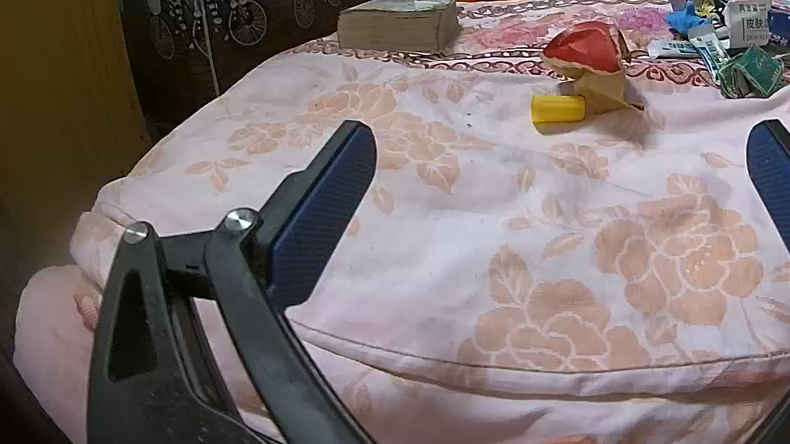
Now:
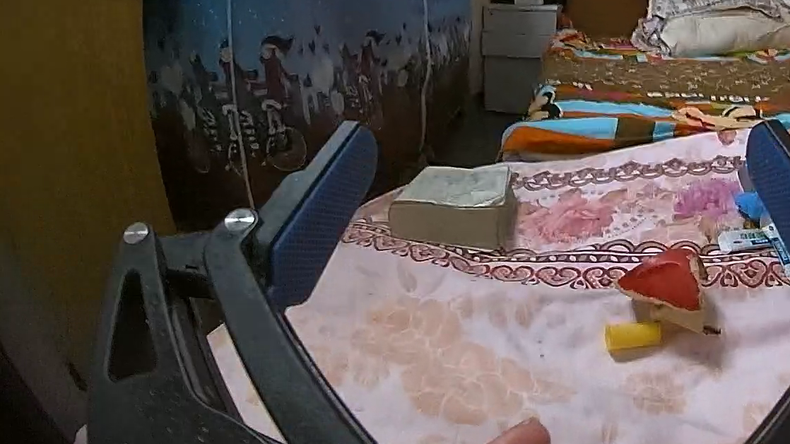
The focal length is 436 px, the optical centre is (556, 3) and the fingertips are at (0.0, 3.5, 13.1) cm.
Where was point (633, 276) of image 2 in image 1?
[555, 46]
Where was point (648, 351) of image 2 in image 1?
[572, 126]
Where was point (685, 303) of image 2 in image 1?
[606, 66]
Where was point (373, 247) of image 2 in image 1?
[321, 53]
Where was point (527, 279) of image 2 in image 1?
[462, 70]
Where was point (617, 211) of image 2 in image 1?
[553, 27]
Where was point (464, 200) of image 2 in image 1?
[407, 8]
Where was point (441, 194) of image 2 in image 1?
[386, 7]
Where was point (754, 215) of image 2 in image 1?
[683, 30]
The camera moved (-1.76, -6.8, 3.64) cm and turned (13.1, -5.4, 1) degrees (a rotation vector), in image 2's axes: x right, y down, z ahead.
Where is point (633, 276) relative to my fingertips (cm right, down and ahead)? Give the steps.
Same point in image 1: (555, 46)
Lens distortion: too large to triangulate
Depth by eye ≈ 19.7 cm
Right of the camera ≈ 4.1 cm
Down from the camera ≈ 14.6 cm
Offset = (right, down, depth) − fingertips = (4.1, 14.6, 19.7) − (0.0, 3.5, 13.1) = (4.1, 11.1, 6.6) cm
Between the fingers? no
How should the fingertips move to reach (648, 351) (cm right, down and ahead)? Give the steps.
Same point in image 1: (572, 126)
Lens distortion: too large to triangulate
Depth by eye ≈ 17.4 cm
Right of the camera ≈ 4.9 cm
Down from the camera ≈ 18.7 cm
Offset = (right, down, depth) − fingertips = (4.9, 18.7, 17.4) − (0.0, 3.5, 13.1) = (4.9, 15.2, 4.3) cm
Between the fingers? no
